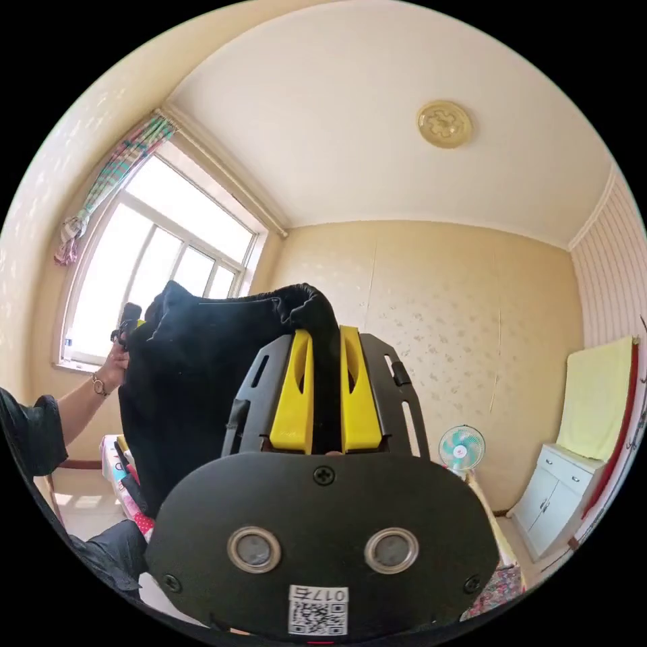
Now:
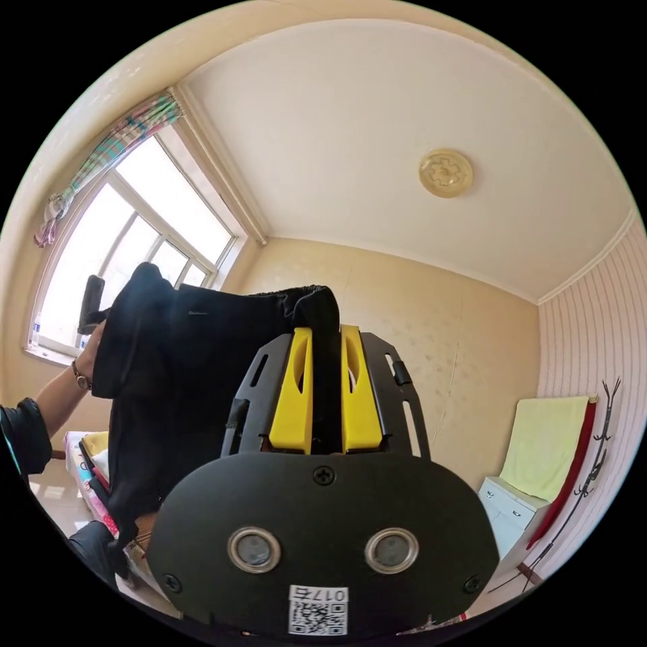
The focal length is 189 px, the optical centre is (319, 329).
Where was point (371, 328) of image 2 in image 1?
[407, 296]
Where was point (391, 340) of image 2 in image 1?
[430, 305]
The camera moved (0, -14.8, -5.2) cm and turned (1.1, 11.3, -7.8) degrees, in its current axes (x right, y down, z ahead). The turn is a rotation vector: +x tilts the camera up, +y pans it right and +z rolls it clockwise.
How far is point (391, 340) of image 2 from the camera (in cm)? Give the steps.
Match in image 1: (430, 305)
Lens distortion: too large to triangulate
Depth by eye: about 153.2 cm
